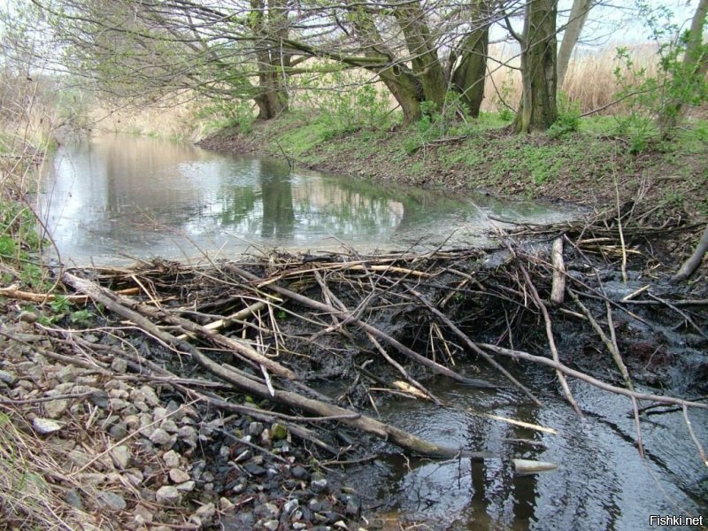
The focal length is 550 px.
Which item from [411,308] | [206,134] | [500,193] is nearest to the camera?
[411,308]

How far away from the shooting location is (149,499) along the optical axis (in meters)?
2.59

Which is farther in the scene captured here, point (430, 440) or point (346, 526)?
point (430, 440)

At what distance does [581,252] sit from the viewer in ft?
17.6

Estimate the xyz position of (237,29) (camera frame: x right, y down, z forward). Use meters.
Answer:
(-2.14, -4.34, 10.20)

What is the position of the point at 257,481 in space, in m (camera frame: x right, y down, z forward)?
(-0.51, 1.14, 2.93)

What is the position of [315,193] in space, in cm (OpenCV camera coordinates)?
(-76, -142, 1091)

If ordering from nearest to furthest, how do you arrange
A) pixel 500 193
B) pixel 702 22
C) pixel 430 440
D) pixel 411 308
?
pixel 430 440 → pixel 411 308 → pixel 702 22 → pixel 500 193

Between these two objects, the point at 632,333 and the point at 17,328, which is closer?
the point at 17,328

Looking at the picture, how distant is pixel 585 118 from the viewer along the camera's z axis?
1310 cm

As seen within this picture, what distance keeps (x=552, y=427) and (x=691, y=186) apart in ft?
17.1

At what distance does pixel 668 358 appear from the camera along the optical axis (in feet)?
14.1

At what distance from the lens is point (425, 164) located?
1263 cm

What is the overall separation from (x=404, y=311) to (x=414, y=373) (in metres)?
0.51

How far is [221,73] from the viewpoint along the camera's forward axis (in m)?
12.4

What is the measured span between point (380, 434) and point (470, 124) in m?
11.3

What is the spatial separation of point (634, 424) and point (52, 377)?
3.68m

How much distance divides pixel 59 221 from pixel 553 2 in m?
9.34

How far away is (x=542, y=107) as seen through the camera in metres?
11.6

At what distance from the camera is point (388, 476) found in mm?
3160

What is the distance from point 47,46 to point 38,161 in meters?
2.01

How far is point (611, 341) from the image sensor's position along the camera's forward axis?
14.1ft

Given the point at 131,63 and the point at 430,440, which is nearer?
the point at 430,440
